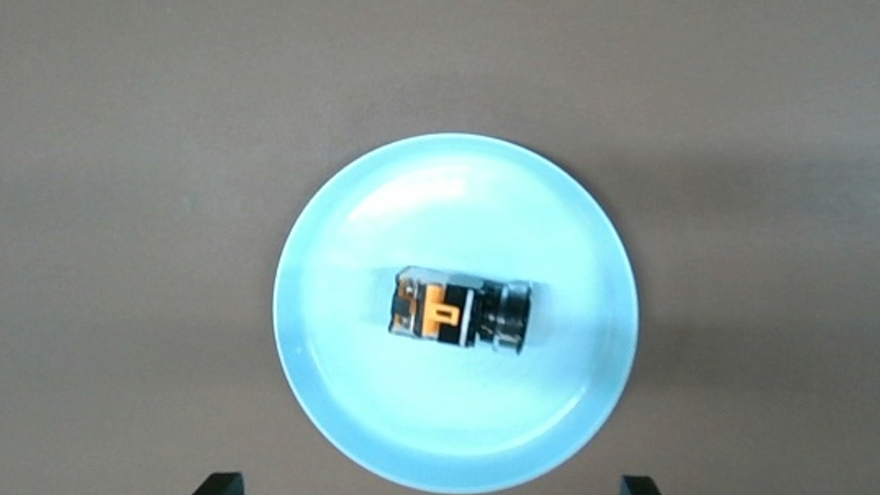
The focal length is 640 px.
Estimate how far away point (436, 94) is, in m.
0.32
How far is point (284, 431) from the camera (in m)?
0.36
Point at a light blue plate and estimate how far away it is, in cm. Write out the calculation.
Pixel: (440, 418)
Edges: (326, 184), (584, 443)
Size in pixels = √((584 − 326)² + (443 − 184)²) = 366 px
Physical size ≈ 18.5 cm
Depth = focal length × physical size / size in pixels = 640 × 18.5 / 366 = 32.3 cm
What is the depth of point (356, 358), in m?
0.34
